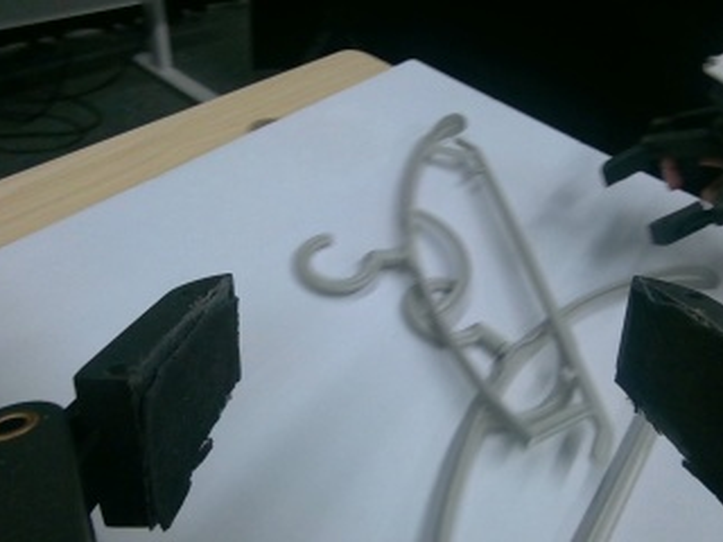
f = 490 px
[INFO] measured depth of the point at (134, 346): 70 mm
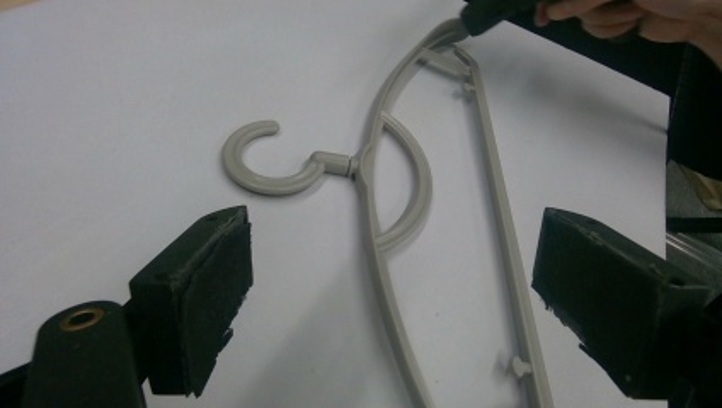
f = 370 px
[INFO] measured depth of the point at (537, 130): 327 mm
